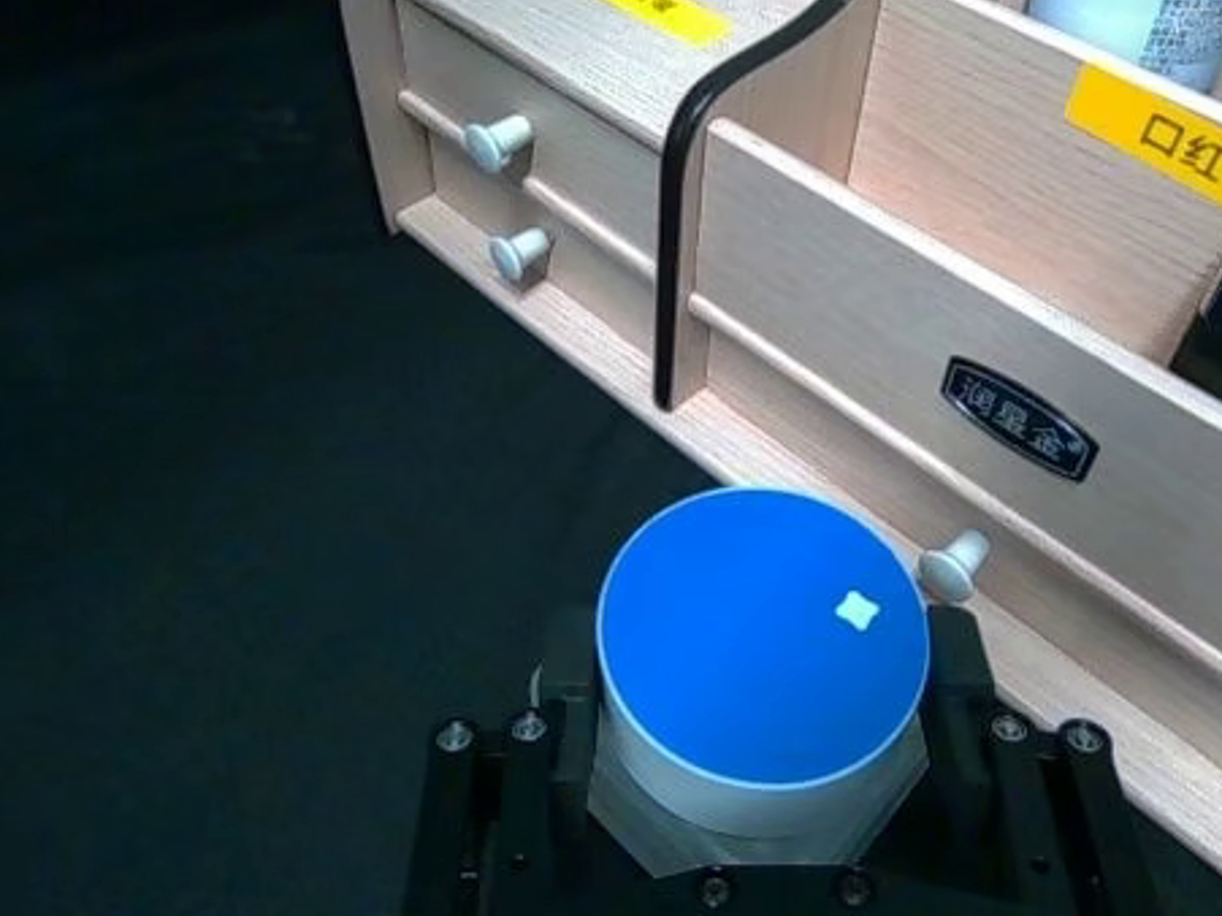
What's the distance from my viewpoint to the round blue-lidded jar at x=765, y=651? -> 14.9 centimetres
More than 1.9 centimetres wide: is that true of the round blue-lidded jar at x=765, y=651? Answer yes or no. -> Yes
